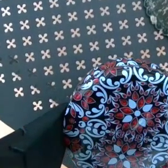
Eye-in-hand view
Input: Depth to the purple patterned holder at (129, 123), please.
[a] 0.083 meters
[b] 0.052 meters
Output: a
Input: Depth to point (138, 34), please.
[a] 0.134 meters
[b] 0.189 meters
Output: a
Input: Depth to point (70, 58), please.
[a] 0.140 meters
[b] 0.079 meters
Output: a
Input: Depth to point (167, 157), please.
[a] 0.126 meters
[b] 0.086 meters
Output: b
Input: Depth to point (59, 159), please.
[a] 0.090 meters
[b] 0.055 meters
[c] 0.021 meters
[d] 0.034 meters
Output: a
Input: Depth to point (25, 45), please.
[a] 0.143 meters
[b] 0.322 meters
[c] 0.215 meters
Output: a
